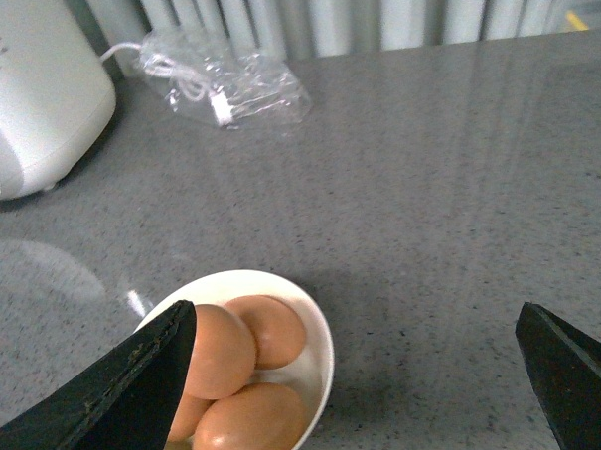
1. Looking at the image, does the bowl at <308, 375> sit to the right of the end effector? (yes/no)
no
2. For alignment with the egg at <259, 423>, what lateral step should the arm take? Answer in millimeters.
37 millimeters to the left
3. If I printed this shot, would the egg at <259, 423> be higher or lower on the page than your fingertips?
lower
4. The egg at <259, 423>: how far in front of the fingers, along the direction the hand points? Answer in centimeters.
4.1 centimeters
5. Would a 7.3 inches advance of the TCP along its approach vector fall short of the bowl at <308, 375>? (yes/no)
no
